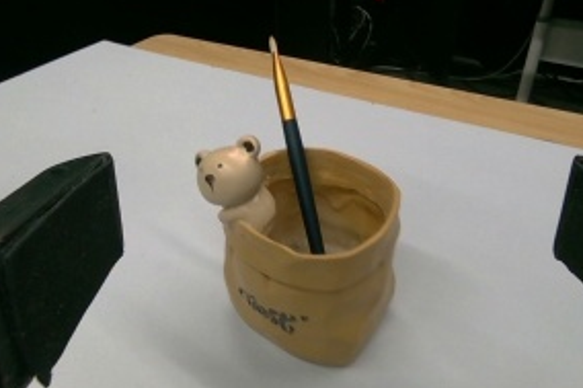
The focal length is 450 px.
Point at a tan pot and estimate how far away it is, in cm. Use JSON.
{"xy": [311, 300], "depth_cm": 17.9}
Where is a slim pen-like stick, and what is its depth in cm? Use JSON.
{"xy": [317, 243], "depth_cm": 21.1}
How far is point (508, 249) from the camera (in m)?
0.261
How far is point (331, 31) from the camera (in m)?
1.648
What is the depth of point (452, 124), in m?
0.379
